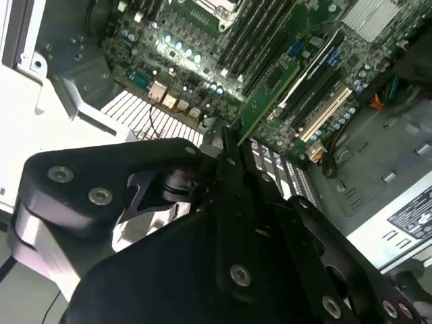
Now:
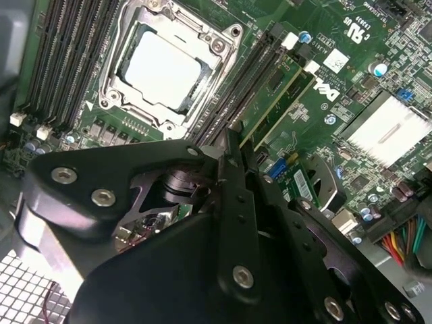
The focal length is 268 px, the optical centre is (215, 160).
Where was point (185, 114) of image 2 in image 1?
[236, 3]
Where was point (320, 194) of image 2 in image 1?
[327, 38]
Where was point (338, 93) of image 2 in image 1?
out of view
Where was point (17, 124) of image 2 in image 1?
[122, 9]
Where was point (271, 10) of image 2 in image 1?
out of view
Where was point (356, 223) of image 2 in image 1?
[351, 91]
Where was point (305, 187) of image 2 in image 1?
[317, 39]
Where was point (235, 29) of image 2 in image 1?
out of view
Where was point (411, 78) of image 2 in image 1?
out of view
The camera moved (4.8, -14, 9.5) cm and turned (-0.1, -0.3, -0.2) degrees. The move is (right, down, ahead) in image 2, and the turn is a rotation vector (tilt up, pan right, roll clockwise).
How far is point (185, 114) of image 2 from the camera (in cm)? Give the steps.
Same point in image 1: (236, 3)
Lens distortion: small
Corrected for the turn = (236, 3) rotated by (0.1, 0.3, 0.2) degrees = (238, 2)
Shift in y = 2 − 114 = -112 px
Pixels from centre = 2 − 160 = -158 px
Depth = (focal length × move down − pixels from centre × move ahead) / shift = (268 × (-14) − (-158) × 9.5) / (-112) = (-3752 − (-1501)) / (-112) = -2251 / (-112) = 20.1 cm
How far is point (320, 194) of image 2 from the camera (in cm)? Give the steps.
Same point in image 1: (327, 38)
Lens distortion: small
Corrected for the turn = (327, 38) rotated by (0.1, 0.3, 0.2) degrees = (329, 38)
Shift in y = 38 − 194 = -156 px
Pixels from centre = 38 − 160 = -122 px
Depth = (focal length × move down − pixels from centre × move ahead) / shift = (268 × (-14) − (-122) × 9.5) / (-156) = (-3752 − (-1159)) / (-156) = -2593 / (-156) = 16.6 cm
